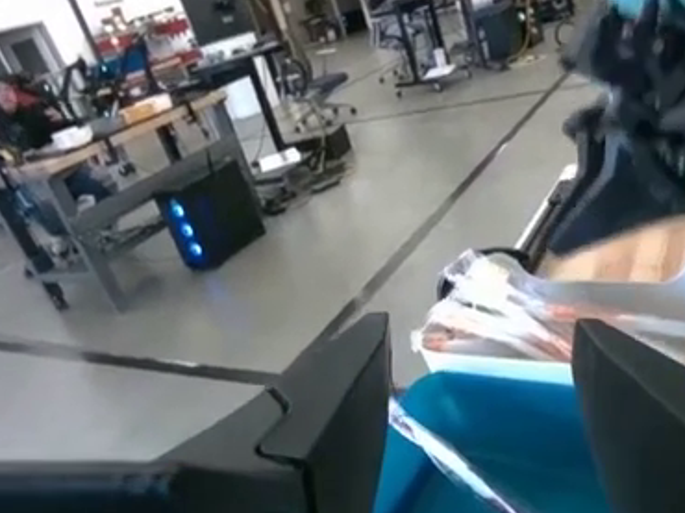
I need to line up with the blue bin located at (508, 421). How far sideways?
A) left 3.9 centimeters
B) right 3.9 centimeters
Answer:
B
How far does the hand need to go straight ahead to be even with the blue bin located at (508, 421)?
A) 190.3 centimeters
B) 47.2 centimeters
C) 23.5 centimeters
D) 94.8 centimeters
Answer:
C
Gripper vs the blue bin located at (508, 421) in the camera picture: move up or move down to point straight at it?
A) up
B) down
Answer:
B
